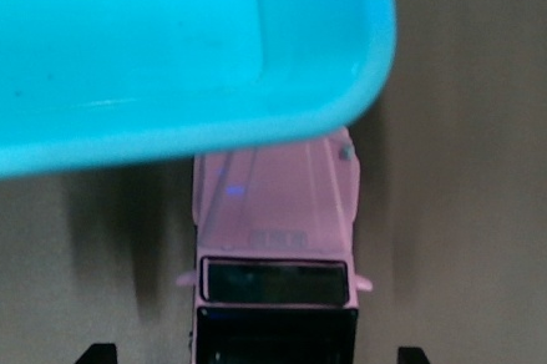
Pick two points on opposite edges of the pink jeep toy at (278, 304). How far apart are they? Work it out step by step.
True span ≈ 4.3 cm
Opposite edges: (195, 307), (357, 303)
Span in the image = √((357 − 195)² + (307 − 303)²) = 162 px
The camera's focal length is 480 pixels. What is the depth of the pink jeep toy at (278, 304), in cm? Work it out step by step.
Depth = focal length × true span / span in the image = 480 × 4.3 / 162 = 12.7 cm
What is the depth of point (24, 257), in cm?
15.9
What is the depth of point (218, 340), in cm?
12.5
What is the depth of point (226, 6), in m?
0.155
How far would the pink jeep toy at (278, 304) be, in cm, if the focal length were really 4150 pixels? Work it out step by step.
Depth = focal length × true span / span in the image = 4150 × 4.3 / 162 = 110.2 cm
